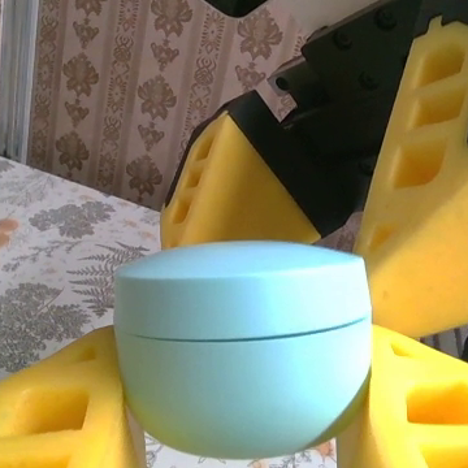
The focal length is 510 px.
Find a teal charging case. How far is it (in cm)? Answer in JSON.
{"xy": [243, 337], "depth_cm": 6.2}
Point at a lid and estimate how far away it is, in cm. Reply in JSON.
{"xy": [237, 289], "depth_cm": 6.2}
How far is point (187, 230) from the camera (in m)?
0.156
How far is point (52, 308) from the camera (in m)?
0.533
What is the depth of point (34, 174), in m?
0.818
